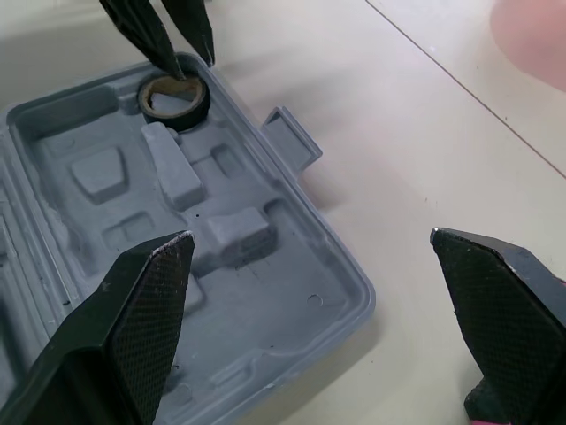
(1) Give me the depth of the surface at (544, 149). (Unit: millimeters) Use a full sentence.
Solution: The z-distance from the camera to the surface at (544, 149) is 252 millimeters.
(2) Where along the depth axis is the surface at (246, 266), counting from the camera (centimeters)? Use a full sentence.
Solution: The camera sees the surface at (246, 266) at a depth of 18 centimeters.
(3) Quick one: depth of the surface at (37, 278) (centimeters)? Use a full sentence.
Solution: The camera is separated from the surface at (37, 278) by 15 centimeters.
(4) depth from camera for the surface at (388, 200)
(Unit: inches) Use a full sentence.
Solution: Measured from the camera, the surface at (388, 200) is 8 inches away.
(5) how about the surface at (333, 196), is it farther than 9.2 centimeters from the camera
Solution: yes
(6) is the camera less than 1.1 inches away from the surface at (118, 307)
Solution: no
